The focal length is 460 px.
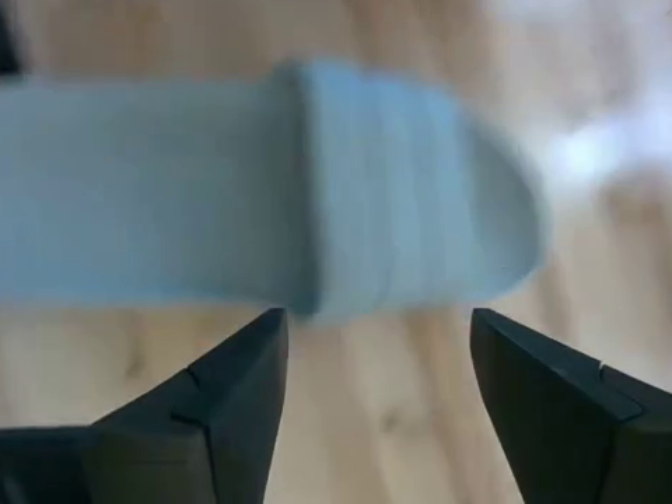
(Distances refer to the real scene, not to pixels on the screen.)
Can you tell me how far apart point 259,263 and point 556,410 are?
5.45 inches

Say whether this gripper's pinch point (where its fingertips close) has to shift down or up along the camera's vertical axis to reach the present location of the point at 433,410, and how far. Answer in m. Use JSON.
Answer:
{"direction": "down", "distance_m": 0.062}

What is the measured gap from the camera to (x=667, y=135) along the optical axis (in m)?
0.29

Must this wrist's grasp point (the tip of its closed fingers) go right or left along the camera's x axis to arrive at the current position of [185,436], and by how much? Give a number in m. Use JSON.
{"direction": "left", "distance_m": 0.031}

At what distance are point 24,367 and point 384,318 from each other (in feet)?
0.50

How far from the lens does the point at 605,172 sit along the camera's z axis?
27.5 cm

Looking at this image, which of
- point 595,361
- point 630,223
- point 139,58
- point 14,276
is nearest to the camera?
point 595,361

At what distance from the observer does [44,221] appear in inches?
6.87

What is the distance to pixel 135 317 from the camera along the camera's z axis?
192 millimetres

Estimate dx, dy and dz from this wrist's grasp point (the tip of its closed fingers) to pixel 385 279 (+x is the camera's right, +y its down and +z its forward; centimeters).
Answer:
(0.8, -0.7, 8.8)

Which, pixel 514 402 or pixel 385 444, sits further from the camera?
pixel 385 444

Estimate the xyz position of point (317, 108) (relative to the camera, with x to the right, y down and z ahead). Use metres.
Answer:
(-0.007, -0.058, 0.185)

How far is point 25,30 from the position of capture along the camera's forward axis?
18.5cm

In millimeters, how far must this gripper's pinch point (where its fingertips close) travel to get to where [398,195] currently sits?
98

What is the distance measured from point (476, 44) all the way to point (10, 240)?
24.1cm

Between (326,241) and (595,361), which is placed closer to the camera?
(595,361)

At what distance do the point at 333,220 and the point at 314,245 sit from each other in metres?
0.01

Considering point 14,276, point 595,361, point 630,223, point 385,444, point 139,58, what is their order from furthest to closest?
point 630,223 → point 385,444 → point 139,58 → point 14,276 → point 595,361

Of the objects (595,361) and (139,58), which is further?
(139,58)

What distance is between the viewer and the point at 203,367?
7.5cm

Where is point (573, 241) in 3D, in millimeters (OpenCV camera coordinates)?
(140, -6, 265)

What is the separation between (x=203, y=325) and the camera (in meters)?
0.20

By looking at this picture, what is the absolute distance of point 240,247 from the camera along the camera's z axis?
0.19 meters

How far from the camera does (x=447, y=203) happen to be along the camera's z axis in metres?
0.21

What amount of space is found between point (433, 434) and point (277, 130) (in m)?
0.17

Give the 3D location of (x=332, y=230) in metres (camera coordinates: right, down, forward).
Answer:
(-0.001, -0.009, 0.186)

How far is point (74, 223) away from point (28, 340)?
1.96 inches
